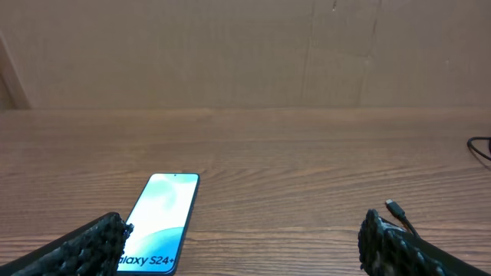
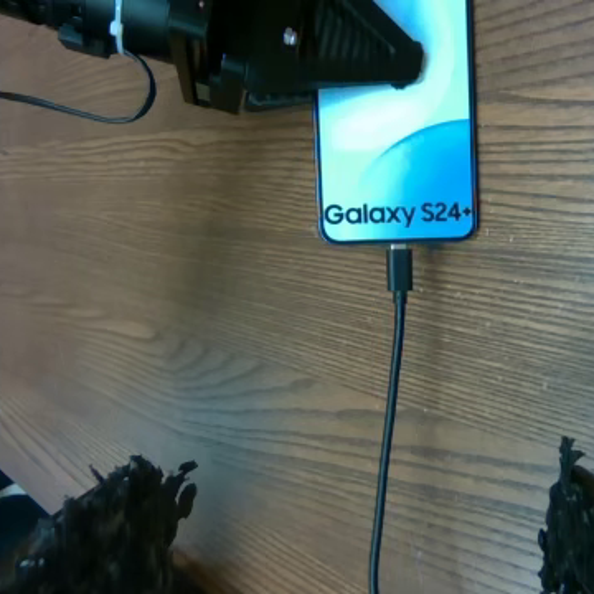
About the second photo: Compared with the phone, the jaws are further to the left in the image.
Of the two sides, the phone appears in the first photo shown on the left.
